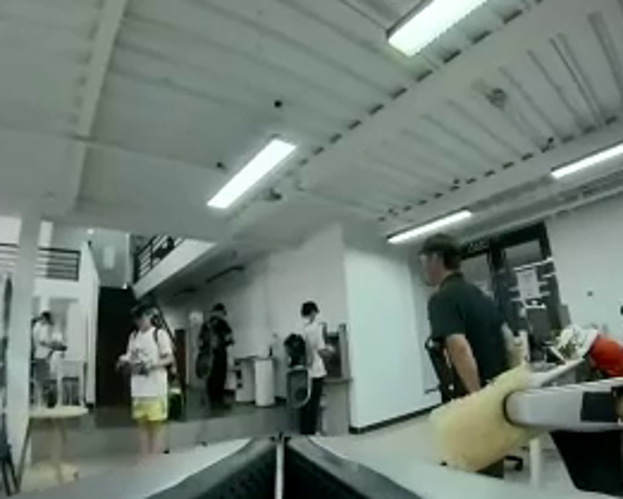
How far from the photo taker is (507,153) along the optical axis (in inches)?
137.46

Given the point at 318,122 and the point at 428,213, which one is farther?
the point at 428,213

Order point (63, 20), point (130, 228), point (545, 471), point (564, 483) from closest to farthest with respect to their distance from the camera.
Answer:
point (63, 20)
point (564, 483)
point (545, 471)
point (130, 228)

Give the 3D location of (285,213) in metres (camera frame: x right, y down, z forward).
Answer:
(-0.318, -0.441, 4.375)

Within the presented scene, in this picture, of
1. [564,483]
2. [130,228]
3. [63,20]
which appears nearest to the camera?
[63,20]

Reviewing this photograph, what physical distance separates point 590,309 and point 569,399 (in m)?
5.63

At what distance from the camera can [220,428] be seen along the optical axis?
383.3 centimetres

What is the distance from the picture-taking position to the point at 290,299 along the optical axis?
16.987 feet

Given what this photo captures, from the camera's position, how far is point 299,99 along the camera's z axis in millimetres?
2517

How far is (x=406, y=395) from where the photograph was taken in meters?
4.73

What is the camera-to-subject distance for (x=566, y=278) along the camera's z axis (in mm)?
4651

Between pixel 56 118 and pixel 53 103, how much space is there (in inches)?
6.72

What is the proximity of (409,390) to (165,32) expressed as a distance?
492.9 centimetres

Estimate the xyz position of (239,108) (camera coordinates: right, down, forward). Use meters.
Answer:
(-0.518, -1.052, 2.540)

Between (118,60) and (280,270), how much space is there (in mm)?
3878

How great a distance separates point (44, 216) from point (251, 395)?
367.4 cm

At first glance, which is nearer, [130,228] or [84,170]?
[84,170]

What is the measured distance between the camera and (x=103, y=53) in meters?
1.65

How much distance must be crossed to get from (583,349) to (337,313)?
107.85 inches

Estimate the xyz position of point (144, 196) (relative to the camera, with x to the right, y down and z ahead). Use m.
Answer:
(-1.823, -0.591, 3.670)

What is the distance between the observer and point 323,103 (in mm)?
2591

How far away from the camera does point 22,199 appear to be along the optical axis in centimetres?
309.7

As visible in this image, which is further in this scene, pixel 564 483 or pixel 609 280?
pixel 609 280
